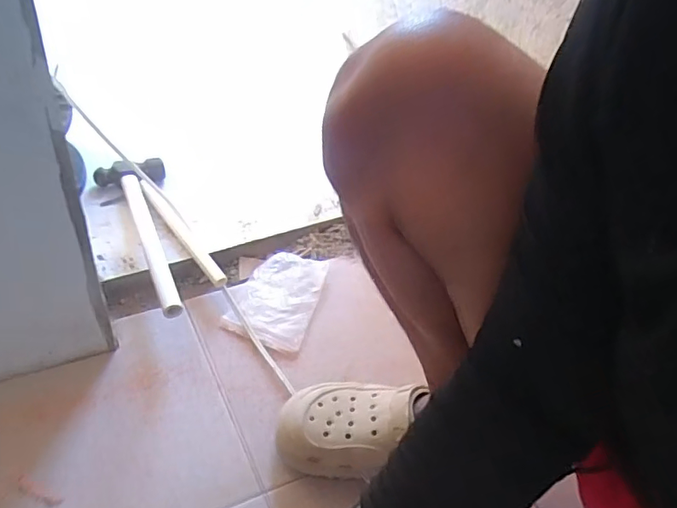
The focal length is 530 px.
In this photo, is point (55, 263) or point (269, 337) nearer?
point (55, 263)

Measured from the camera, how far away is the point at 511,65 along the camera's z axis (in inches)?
13.10

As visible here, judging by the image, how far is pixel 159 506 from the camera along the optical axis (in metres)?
0.542

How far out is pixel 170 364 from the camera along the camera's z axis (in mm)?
656

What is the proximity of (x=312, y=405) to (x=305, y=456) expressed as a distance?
0.058 m

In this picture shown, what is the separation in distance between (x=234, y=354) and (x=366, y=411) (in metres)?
0.190

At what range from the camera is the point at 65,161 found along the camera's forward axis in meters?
0.445

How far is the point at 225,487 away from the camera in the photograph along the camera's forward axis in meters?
0.568

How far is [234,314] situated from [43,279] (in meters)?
0.259

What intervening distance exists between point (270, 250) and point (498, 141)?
19.31 inches

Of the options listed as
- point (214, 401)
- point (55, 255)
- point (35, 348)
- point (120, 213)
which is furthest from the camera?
point (120, 213)

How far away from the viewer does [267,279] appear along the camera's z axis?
752 mm

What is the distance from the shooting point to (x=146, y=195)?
2.513 feet

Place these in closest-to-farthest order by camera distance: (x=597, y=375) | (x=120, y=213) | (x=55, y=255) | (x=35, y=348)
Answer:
(x=597, y=375)
(x=55, y=255)
(x=35, y=348)
(x=120, y=213)

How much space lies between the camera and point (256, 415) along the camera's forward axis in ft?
2.066

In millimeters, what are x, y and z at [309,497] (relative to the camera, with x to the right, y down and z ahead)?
(-33, 276, 580)

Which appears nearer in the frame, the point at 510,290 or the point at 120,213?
the point at 510,290

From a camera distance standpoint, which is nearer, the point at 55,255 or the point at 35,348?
the point at 55,255

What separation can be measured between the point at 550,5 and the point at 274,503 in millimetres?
699

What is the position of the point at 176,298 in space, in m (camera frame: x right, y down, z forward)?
(-0.219, 0.061, 0.694)

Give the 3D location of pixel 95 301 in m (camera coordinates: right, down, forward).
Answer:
(-0.278, 0.054, 0.575)

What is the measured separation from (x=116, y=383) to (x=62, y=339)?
8.7 centimetres

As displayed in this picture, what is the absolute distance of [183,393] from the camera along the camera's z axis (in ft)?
2.079
